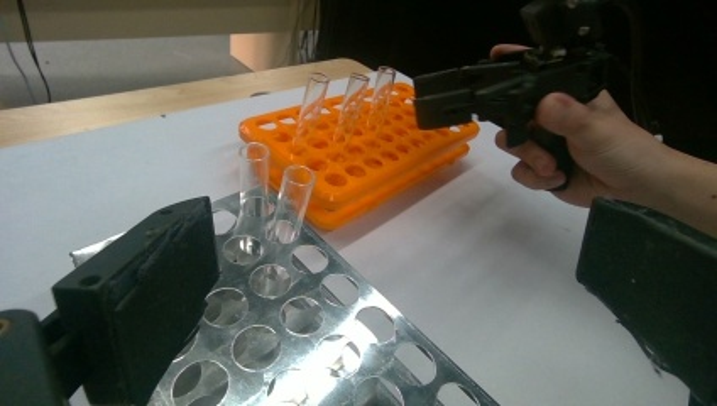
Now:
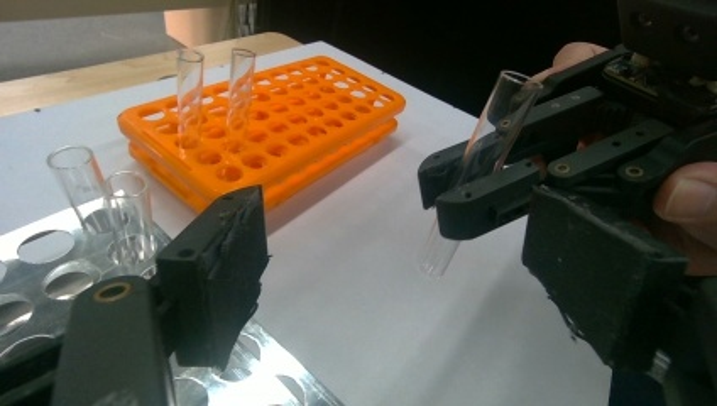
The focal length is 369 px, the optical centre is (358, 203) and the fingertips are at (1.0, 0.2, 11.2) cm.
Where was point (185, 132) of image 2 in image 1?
[297, 142]
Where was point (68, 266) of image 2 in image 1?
[234, 239]
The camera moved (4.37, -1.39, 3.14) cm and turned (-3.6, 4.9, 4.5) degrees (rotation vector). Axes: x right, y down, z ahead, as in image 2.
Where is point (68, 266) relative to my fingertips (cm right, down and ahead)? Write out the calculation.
In image 1: (234, 239)
Lens distortion: small
Corrected for the turn = (234, 239) rotated by (3.6, -4.9, -4.5) degrees = (201, 228)
Parallax in x = 201 - 68 = 133 px
Pixels from centre = 201 - 358 = -157 px
Depth = (focal length * move right - pixels from centre * move ahead) / parallax = (369 * 4.37 - (-157) * 3.14) / 133 = (1612.53 - (-492.98)) / 133 = 2105.51 / 133 = 15.8 cm
Right of the camera ~ -12.6 cm
Down from the camera ~ 2.7 cm
From the fingertips = (right, down, depth) - fingertips = (-12.6, 2.7, 15.8) - (1.0, 0.2, 11.2) = (-13.6, 2.5, 4.6) cm
If I closed now, would that point be between the fingertips? no
